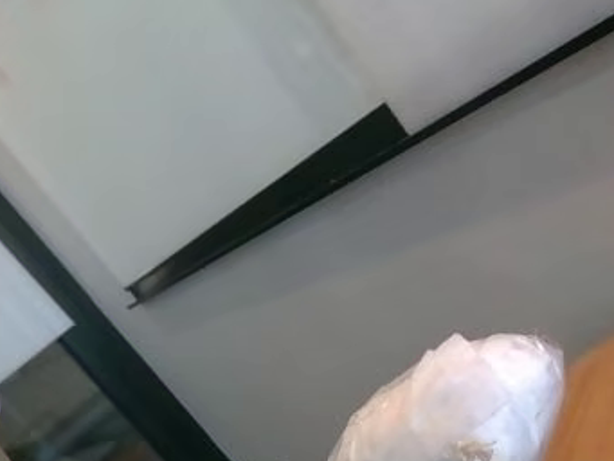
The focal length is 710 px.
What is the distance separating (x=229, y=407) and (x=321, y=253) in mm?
1082

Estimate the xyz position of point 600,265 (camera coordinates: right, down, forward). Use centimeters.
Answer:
(30.9, 3.6, 72.2)

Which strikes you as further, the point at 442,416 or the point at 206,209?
the point at 206,209

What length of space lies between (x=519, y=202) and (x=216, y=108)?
0.512 meters

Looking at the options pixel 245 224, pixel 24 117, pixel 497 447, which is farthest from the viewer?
pixel 24 117

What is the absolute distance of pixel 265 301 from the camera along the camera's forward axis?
55.41 inches

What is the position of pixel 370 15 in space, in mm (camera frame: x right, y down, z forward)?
(64, -211, 724)

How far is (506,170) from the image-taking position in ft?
2.434

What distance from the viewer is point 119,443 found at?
251.2cm

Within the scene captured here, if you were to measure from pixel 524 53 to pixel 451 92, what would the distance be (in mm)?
99

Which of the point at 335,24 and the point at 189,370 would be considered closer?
the point at 335,24

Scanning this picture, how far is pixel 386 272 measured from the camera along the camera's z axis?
1.030 m

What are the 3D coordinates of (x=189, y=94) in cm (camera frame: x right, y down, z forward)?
(-17.4, -20.3, 112.2)

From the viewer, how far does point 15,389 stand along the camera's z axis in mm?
2459

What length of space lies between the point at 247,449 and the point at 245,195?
1270 mm

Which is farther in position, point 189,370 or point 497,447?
point 189,370

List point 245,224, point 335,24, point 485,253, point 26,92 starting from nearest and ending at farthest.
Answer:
1. point 335,24
2. point 485,253
3. point 245,224
4. point 26,92

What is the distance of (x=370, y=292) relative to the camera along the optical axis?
1.092m

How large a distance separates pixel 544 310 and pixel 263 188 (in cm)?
49.2

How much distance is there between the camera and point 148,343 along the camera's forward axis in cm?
224.1

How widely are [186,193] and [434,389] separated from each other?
1.228 m

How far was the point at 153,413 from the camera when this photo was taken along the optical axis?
2.421 meters

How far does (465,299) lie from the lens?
0.930m
